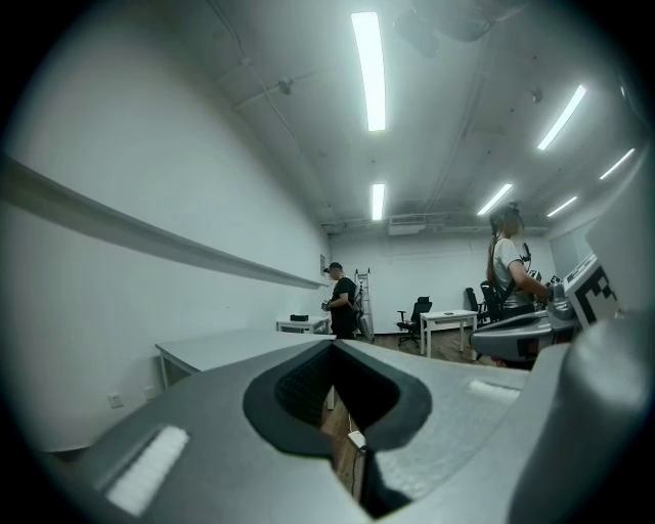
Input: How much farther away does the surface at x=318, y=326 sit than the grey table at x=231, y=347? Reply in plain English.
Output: Approximately 1.35 metres.
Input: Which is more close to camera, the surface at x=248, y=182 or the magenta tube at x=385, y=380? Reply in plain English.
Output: I don't see a magenta tube.
